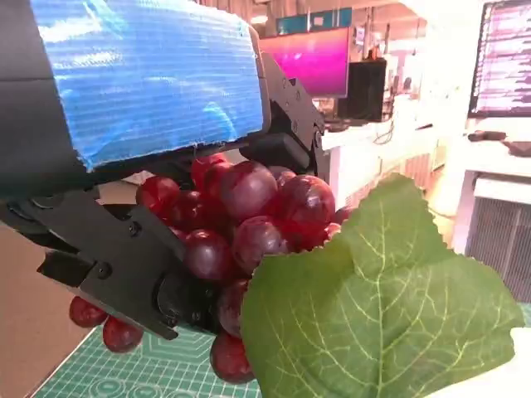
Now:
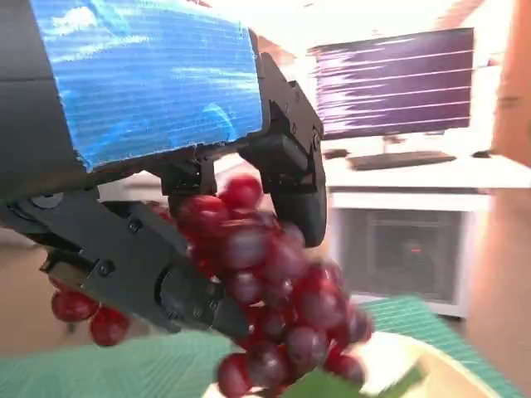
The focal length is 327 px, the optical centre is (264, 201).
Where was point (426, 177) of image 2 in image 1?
out of view
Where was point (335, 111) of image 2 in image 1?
[502, 84]
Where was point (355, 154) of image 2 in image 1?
[513, 138]
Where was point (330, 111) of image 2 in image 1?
[496, 83]
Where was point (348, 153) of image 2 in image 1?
[505, 136]
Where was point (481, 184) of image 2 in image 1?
out of view
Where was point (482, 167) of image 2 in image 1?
out of view
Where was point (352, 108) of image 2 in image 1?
[522, 81]
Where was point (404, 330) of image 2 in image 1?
out of view
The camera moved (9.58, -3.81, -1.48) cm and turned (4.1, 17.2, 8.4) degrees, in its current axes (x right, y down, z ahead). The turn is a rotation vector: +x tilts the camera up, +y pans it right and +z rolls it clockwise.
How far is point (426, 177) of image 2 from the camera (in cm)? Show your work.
In image 1: out of view, so can't triangulate
Depth ~ 128.7 cm
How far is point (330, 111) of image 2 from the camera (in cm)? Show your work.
In image 1: (496, 83)
Lens distortion: small
Corrected for the turn = (496, 83) rotated by (-4.1, -17.2, -8.4) degrees = (354, 102)
Shift in x = 354 - 330 = 24 px
Pixels from centre = 354 - 264 = 90 px
Depth = (focal length * move right - pixels from centre * move ahead) / shift = (327 * 9.58 - 90 * (-1.48)) / 24 = (3132.66 - (-133.2)) / 24 = 3265.86 / 24 = 136.1 cm
